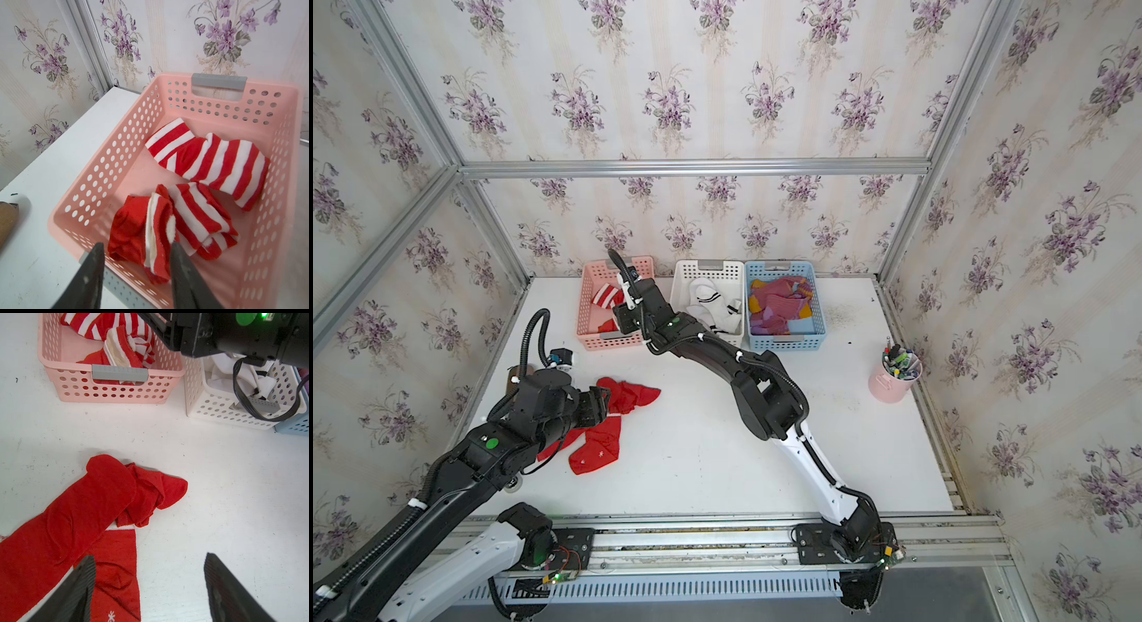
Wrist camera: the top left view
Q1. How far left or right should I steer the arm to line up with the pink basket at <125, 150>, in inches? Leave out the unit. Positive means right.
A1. -0.6

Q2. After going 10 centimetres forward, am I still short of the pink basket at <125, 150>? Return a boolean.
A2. True

